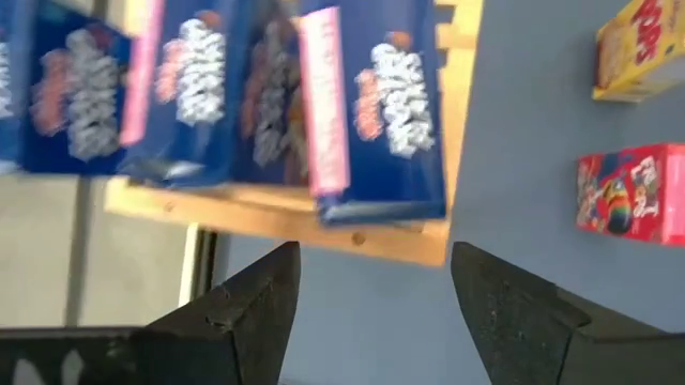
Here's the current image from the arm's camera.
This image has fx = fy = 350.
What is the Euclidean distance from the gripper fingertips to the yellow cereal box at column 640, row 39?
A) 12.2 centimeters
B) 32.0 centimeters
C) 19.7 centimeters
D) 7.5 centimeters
B
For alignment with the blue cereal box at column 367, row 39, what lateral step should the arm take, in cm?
0.4 centimeters to the left.
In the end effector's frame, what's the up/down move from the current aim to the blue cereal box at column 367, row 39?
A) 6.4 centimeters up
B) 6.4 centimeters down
A
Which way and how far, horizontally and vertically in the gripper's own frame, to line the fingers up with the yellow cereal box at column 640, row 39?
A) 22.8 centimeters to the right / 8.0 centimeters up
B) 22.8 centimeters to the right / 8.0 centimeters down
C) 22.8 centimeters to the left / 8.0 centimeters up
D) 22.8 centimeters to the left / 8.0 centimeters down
A
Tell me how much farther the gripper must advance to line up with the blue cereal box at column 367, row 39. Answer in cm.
1.0 centimeters.
